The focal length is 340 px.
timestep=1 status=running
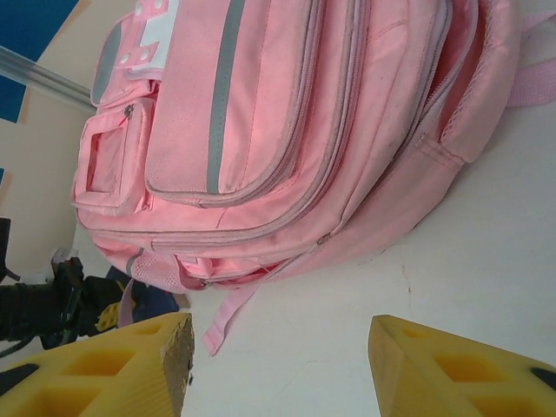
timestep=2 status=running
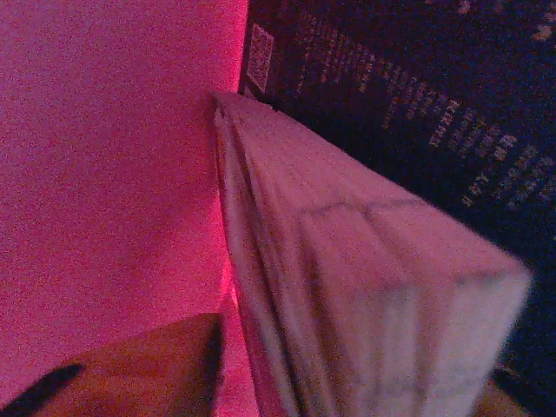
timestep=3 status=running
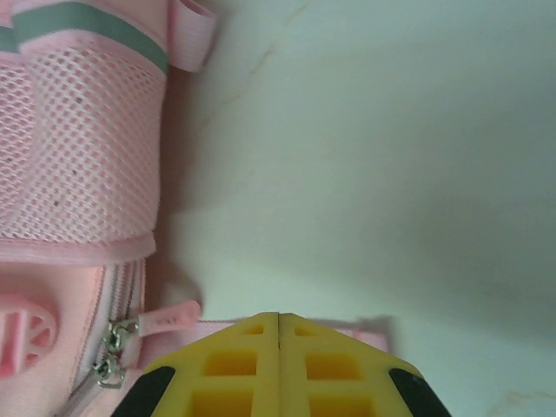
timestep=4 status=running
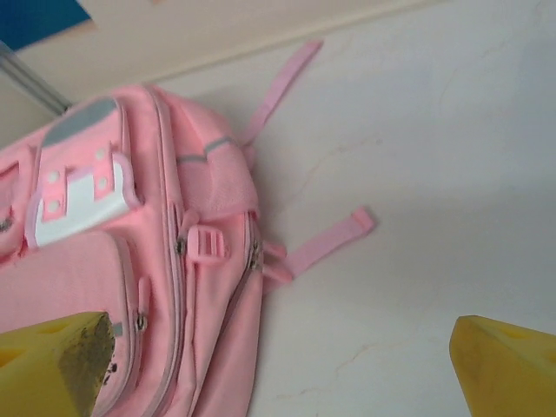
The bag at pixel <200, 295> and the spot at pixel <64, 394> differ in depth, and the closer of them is the spot at pixel <64, 394>.
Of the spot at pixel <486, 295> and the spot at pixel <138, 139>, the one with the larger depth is the spot at pixel <138, 139>.
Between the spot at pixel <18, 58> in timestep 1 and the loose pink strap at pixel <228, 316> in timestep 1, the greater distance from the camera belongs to the spot at pixel <18, 58> in timestep 1.
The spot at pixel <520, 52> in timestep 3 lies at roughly 5 inches from the camera.
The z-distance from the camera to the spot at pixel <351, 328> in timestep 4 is 11 inches.
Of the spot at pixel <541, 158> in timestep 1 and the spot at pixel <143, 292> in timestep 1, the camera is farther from the spot at pixel <143, 292> in timestep 1.
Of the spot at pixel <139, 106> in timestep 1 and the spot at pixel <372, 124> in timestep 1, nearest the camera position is the spot at pixel <372, 124> in timestep 1.
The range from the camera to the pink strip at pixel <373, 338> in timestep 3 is 5 inches.
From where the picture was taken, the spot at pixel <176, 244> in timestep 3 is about 7 inches away.
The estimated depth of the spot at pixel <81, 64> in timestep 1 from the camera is 29 inches.
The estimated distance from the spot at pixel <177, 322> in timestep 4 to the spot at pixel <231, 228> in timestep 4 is 4 inches.
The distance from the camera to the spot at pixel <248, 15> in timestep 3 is 6 inches.
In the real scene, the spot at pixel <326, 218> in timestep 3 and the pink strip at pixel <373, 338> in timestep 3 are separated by 2 inches, point to point.
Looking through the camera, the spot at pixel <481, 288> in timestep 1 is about 8 inches away.
